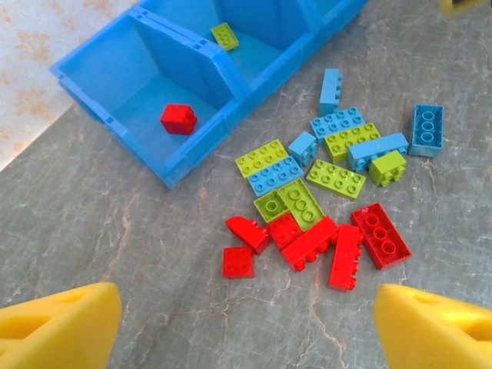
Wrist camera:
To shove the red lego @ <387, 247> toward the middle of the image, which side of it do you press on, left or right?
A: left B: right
B: right
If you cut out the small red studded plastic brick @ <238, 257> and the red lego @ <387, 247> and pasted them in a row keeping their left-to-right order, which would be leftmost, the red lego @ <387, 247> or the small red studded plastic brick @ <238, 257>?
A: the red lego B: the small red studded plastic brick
B: the small red studded plastic brick
